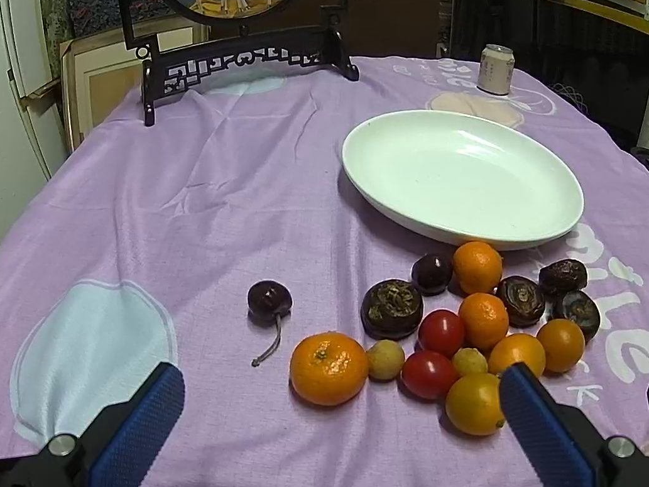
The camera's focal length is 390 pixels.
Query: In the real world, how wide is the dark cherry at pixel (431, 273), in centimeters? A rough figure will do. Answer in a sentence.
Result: The real-world width of the dark cherry at pixel (431, 273) is close to 3 cm.
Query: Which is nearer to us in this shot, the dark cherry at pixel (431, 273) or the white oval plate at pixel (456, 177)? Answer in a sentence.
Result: Looking at the dark cherry at pixel (431, 273) and the white oval plate at pixel (456, 177), what sits nearer the lens is the dark cherry.
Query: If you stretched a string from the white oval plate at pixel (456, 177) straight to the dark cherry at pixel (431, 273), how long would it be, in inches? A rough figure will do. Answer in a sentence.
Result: A straight line from the white oval plate at pixel (456, 177) to the dark cherry at pixel (431, 273) would be 7 in long.
